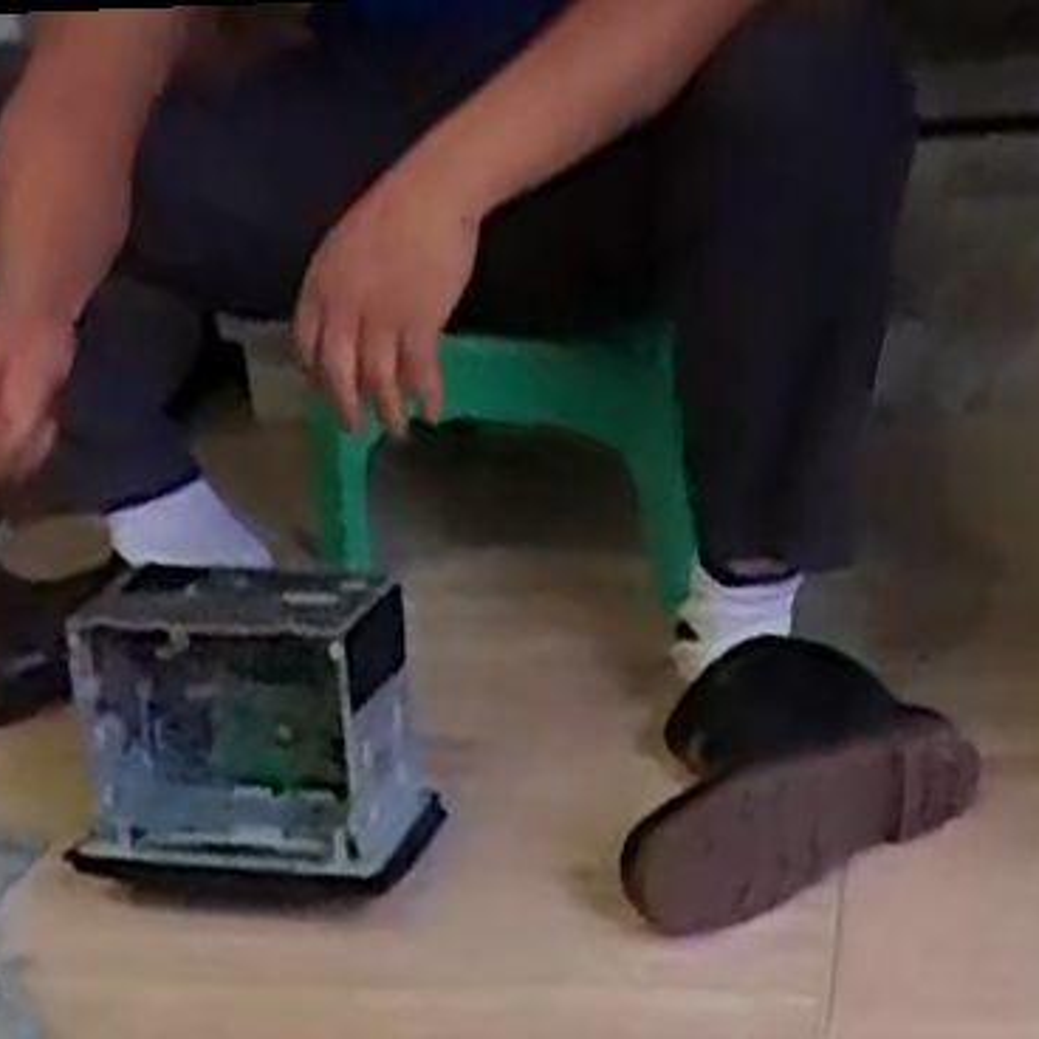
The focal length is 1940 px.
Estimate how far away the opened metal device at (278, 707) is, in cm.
117.0
